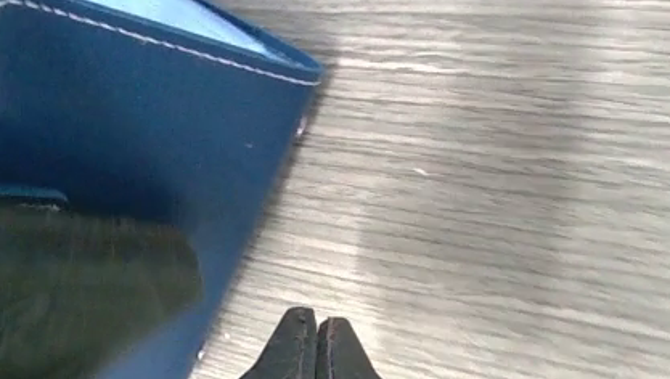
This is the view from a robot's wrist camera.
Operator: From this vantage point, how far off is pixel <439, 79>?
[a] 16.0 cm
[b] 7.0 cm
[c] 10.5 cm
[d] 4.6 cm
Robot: [a] 16.0 cm
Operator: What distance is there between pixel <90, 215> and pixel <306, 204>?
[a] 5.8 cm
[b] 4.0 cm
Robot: [a] 5.8 cm
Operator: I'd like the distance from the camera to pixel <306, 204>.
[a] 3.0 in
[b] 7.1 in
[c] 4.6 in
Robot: [b] 7.1 in
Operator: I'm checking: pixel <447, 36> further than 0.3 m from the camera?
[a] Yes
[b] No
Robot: [b] No
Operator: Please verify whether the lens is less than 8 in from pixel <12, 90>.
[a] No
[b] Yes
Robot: [b] Yes
